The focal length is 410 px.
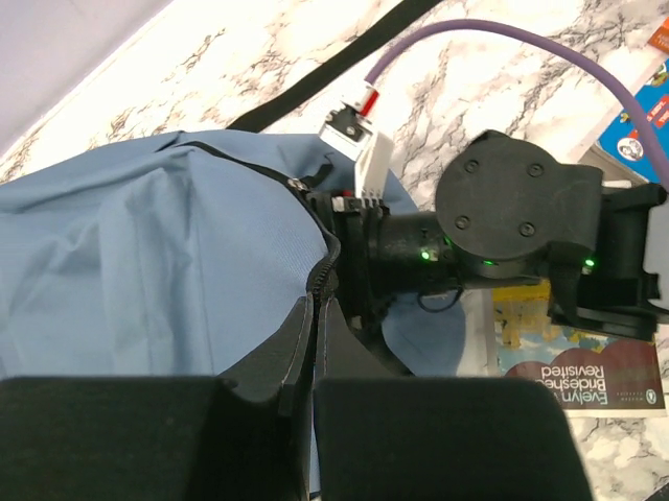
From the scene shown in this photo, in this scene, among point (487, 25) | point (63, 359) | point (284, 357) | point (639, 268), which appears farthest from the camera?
point (487, 25)

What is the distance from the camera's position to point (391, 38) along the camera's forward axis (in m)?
0.44

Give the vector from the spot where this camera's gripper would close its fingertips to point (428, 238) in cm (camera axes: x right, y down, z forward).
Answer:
(6.1, -2.9, 9.8)

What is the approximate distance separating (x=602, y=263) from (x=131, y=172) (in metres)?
0.34

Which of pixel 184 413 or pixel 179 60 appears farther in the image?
pixel 179 60

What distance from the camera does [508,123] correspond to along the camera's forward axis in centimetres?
40.2

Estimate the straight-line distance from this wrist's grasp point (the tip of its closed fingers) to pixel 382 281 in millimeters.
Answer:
117

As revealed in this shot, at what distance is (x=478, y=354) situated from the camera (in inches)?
13.71

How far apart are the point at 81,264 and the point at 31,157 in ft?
0.83

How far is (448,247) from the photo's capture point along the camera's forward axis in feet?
0.79

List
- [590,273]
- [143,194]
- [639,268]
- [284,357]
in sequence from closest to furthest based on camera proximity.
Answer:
[284,357] → [639,268] → [590,273] → [143,194]

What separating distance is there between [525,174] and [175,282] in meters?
0.25

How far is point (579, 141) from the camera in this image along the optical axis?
1.266 ft

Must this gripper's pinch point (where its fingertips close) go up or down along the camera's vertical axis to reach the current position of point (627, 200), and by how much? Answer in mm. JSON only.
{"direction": "up", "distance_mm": 48}

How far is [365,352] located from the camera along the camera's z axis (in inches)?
3.67

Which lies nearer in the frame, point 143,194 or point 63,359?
point 143,194

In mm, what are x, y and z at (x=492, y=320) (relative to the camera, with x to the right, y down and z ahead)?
(133, 56, 352)

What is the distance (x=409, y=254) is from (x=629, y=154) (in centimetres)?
24.8

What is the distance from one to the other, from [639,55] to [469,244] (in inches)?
14.14

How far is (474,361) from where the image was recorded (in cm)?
34.8

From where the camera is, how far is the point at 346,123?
0.28 m

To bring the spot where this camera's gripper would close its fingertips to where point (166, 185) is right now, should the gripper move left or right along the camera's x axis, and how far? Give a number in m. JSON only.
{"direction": "left", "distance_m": 0.127}

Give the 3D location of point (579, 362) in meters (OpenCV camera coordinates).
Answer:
(0.200, 0.089, 0.336)

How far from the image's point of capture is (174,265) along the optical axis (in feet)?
1.01

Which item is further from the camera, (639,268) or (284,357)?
(639,268)

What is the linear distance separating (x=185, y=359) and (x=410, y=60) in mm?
366

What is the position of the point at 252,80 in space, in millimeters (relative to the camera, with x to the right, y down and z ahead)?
(-97, -199, 464)
